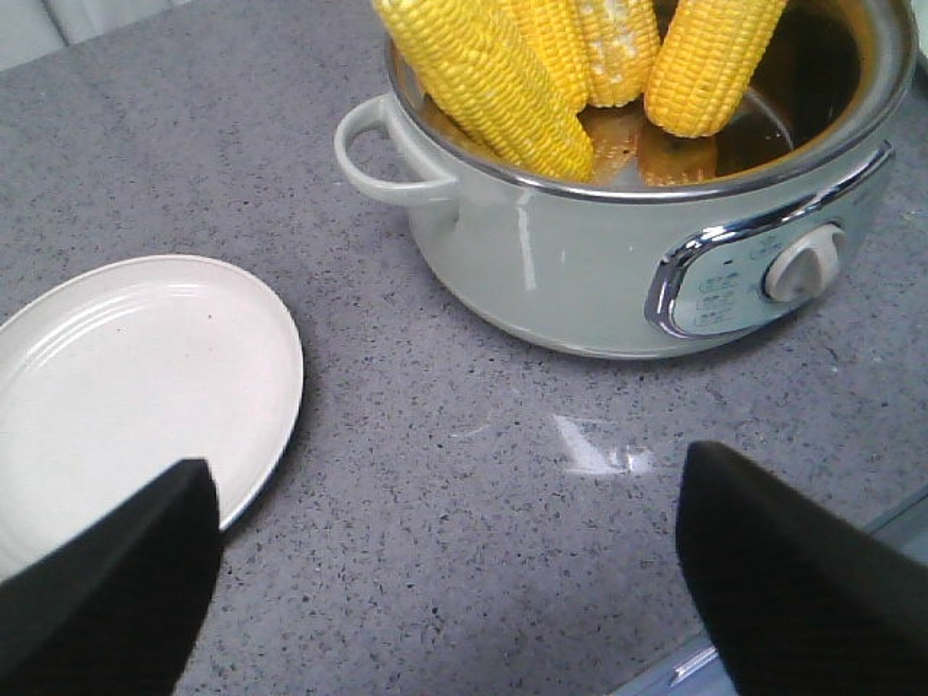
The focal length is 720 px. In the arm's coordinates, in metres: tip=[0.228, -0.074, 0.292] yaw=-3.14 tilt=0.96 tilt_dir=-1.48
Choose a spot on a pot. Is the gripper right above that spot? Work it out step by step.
Pot: pixel (619, 267)
Spot straight below the gripper: (496, 674)
Gap right in the image ≈ 0.060 m
Gap up in the image ≈ 0.141 m
Image right, in the arm's axes = (cos(yaw), sin(yaw)) = (cos(-3.14), sin(-3.14)) = (-1.000, -0.002)
Image up, in the arm's axes = (-sin(yaw), cos(yaw)) = (0.002, -1.000)
Move = gap right × image right + gap up × image up = 0.060 × (-1.000, -0.002) + 0.141 × (0.002, -1.000) = (-0.060, -0.141) m
Target = tip + move = (0.228, -0.074) + (-0.060, -0.141) = (0.168, -0.215) m
Length of the move = √((-0.060)² + (-0.141)²) = 0.153 m
Lined up (within 0.02 m)? 0.153 ≥ 0.02, so no
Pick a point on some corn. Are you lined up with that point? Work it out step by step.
Corn: pixel (717, 39)
Spot straight below the gripper: (496, 674)
Gap right in the image ≈ 0.121 m
Gap up in the image ≈ 0.265 m
Image right, in the arm's axes = (cos(yaw), sin(yaw)) = (cos(-3.14), sin(-3.14)) = (-1.000, -0.002)
Image up, in the arm's axes = (-sin(yaw), cos(yaw)) = (0.002, -1.000)
Move = gap right × image right + gap up × image up = 0.121 × (-1.000, -0.002) + 0.265 × (0.002, -1.000) = (-0.120, -0.265) m
Target = tip + move = (0.228, -0.074) + (-0.120, -0.265) = (0.108, -0.339) m
Length of the move = √((-0.120)² + (-0.265)²) = 0.291 m
Lined up (within 0.02 m)? 0.291 ≥ 0.02, so no
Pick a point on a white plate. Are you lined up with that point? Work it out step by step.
White plate: pixel (152, 361)
Spot straight below the gripper: (496, 674)
Gap right in the image ≈ -0.189 m
Gap up in the image ≈ 0.162 m
Image right, in the arm's axes = (cos(yaw), sin(yaw)) = (cos(-3.14), sin(-3.14)) = (-1.000, -0.002)
Image up, in the arm's axes = (-sin(yaw), cos(yaw)) = (0.002, -1.000)
Move = gap right × image right + gap up × image up = -0.189 × (-1.000, -0.002) + 0.162 × (0.002, -1.000) = (0.189, -0.162) m
Target = tip + move = (0.228, -0.074) + (0.189, -0.162) = (0.417, -0.236) m
Length of the move = √(0.189² + (-0.162)²) = 0.249 m
Lined up (within 0.02 m)? 0.249 ≥ 0.02, so no
